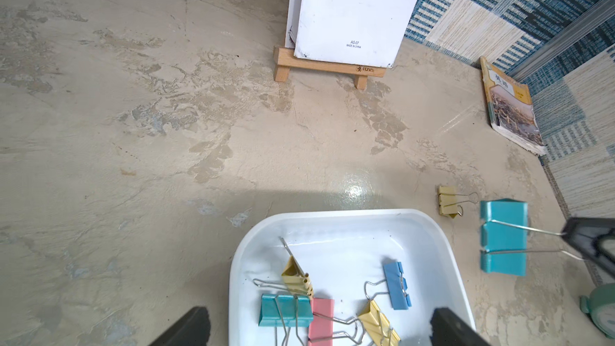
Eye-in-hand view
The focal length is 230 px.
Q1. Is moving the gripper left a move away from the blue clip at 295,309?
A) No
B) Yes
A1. A

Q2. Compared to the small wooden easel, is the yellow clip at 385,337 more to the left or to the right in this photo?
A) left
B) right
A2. B

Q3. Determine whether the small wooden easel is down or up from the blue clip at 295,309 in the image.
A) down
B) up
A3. B

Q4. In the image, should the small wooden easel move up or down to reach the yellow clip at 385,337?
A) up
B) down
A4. B

